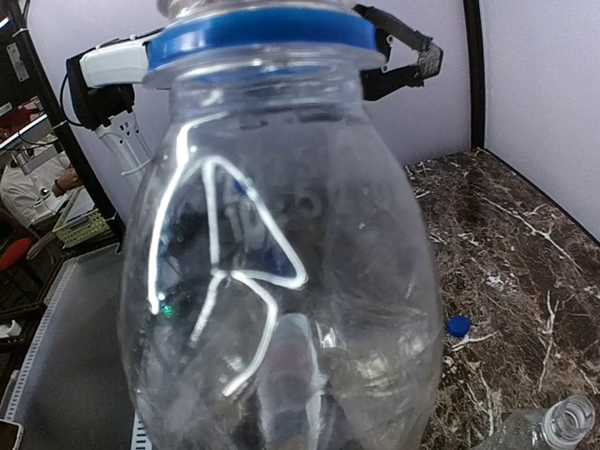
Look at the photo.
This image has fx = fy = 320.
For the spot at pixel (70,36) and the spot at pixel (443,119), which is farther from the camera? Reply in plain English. The spot at pixel (443,119) is farther.
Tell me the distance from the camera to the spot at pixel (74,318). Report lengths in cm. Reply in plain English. Looks like 59.9 cm.
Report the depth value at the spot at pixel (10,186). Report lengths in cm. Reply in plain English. Its depth is about 111.5 cm.
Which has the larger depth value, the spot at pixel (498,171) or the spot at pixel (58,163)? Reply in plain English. The spot at pixel (58,163) is the more distant one.
